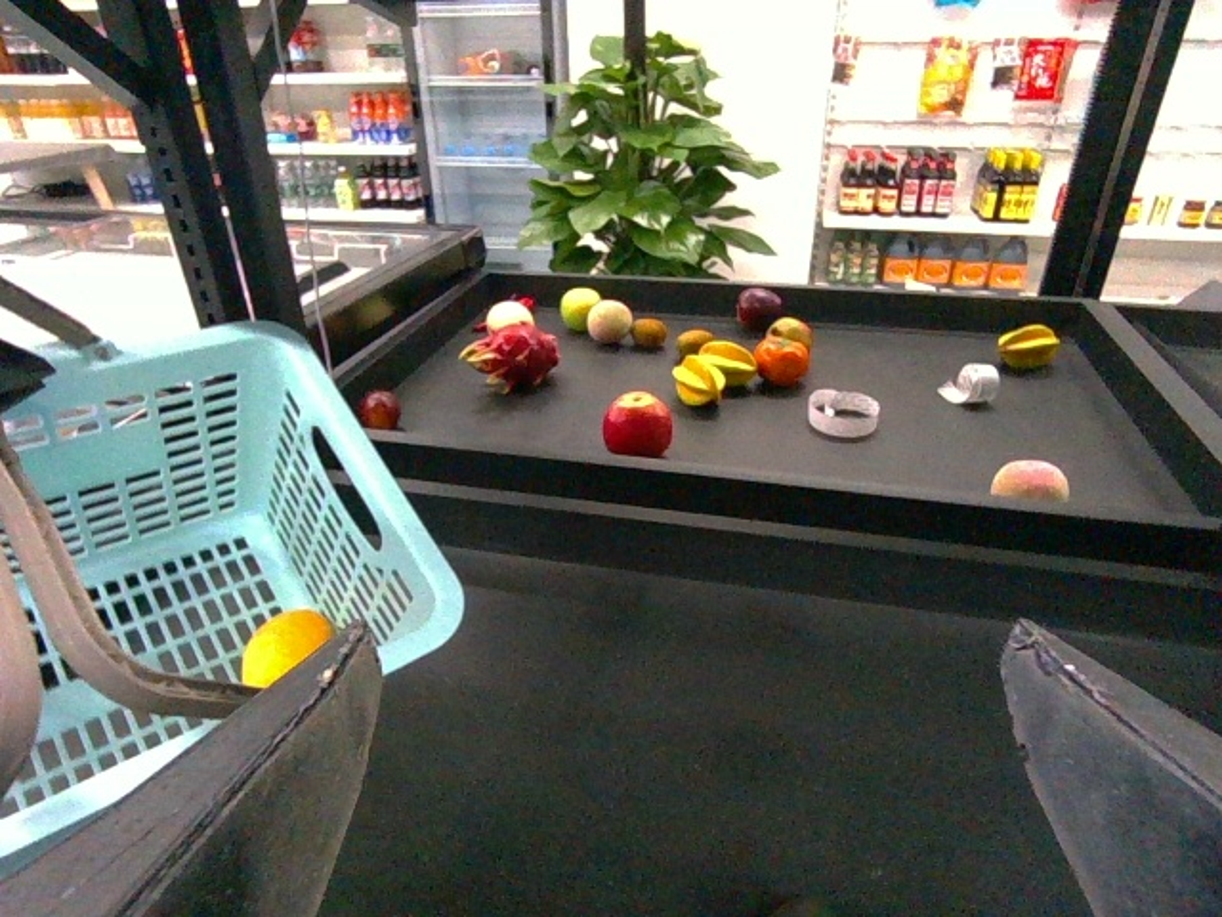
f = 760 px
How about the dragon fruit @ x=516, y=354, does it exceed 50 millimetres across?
yes
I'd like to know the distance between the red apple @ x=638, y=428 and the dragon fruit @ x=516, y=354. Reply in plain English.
Straight-line distance, the red apple @ x=638, y=428 to the dragon fruit @ x=516, y=354: 312 millimetres.
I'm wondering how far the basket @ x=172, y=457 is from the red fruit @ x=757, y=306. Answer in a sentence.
In the real scene, the red fruit @ x=757, y=306 and the basket @ x=172, y=457 are separated by 1118 millimetres, point to point.
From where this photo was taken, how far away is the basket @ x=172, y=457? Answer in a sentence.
The photo places the basket @ x=172, y=457 at a depth of 549 millimetres.
